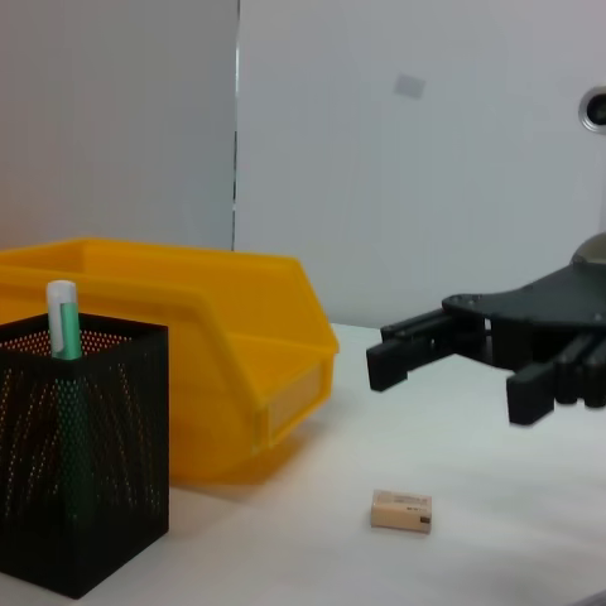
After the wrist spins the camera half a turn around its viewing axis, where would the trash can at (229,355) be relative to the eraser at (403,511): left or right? right
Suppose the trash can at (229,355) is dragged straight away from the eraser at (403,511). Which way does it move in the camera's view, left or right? left
